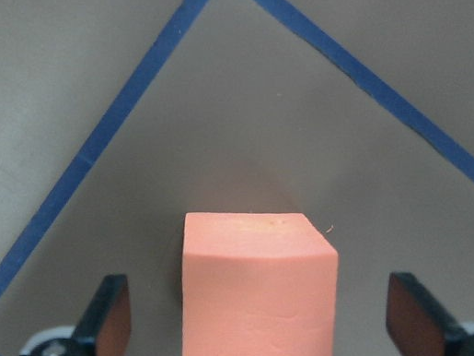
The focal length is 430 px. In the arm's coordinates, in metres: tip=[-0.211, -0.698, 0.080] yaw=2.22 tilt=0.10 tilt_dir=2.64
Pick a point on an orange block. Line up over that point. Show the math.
Orange block: at (257, 312)
Where the gripper would land: (251, 271)
Gap right in the picture ≈ 0.002 m
Gap up in the picture ≈ -0.017 m
Picture right, in the arm's axes = (cos(yaw), sin(yaw)) = (cos(2.22), sin(2.22)) = (-0.605, 0.797)
Picture up, in the arm's axes = (-sin(yaw), cos(yaw)) = (-0.797, -0.605)
Move = gap right · picture right + gap up · picture up = 0.002 · (-0.605, 0.797) + (-0.017) · (-0.797, -0.605) = (0.012, 0.012) m
New position = tip + move = (-0.211, -0.698) + (0.012, 0.012) = (-0.199, -0.686) m
Length of the move = √(0.012² + 0.012²) = 0.017 m
Already lined up (within 0.02 m)? 0.017 < 0.02, so yes
